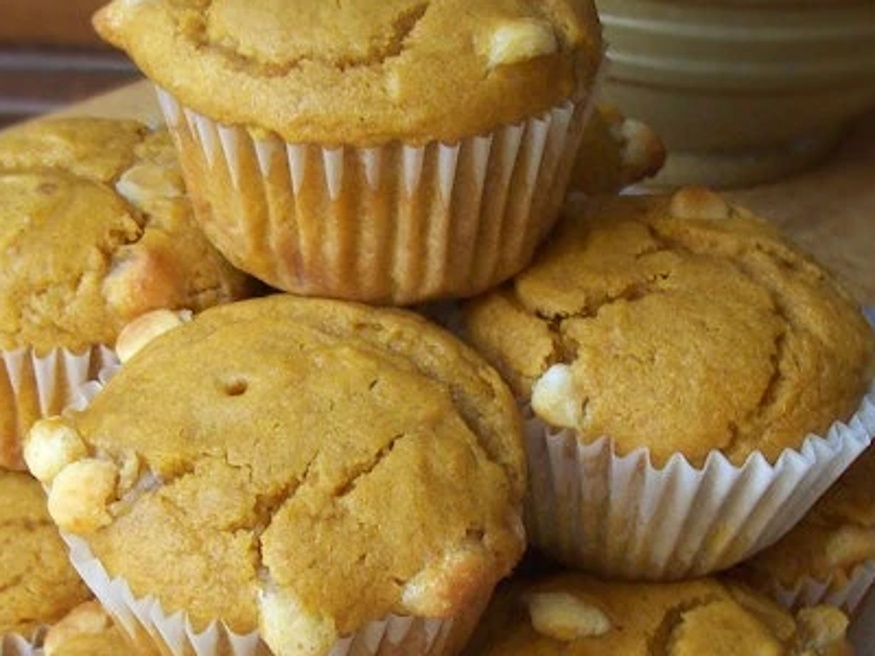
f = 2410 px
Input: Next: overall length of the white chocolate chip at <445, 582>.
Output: About 1.4 cm.
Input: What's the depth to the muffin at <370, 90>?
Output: Somewhere near 36.0 cm.
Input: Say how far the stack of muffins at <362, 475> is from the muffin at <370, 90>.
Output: That's roughly 5.8 cm.
